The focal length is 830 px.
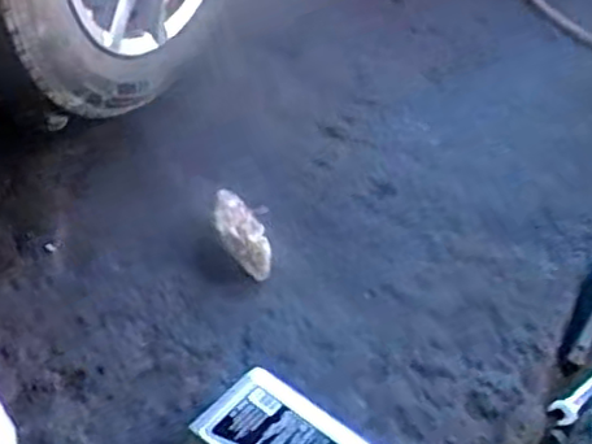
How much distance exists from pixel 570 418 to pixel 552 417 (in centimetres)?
2.1

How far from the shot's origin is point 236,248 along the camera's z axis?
3.521 feet

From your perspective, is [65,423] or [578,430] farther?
[578,430]

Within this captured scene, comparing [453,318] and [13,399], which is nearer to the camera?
[13,399]

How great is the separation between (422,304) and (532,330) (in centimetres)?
13.9

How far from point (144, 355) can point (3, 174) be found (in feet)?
1.03

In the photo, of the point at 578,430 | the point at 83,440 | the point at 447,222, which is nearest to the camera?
the point at 83,440

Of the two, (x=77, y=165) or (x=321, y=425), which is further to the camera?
(x=77, y=165)

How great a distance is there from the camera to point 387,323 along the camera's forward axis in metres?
1.00

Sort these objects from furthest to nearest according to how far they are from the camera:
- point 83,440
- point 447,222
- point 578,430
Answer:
point 447,222 → point 578,430 → point 83,440

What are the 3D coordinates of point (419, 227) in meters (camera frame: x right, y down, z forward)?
(0.161, 0.008, 1.073)

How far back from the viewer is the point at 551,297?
1019 millimetres

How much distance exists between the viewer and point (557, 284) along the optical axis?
102.9 cm

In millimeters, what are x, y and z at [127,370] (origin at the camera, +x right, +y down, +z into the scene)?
(-193, 171, 955)

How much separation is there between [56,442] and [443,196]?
0.54 meters

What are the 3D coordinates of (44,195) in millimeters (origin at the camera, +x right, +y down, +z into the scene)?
(-322, -34, 1067)

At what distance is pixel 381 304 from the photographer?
3.370 feet

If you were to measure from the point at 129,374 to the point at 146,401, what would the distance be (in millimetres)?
61

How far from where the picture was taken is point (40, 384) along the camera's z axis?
2.982ft

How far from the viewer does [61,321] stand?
1.00 meters

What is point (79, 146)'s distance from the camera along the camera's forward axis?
42.23 inches

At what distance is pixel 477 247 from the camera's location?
3.608ft

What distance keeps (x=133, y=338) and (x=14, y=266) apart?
0.644ft
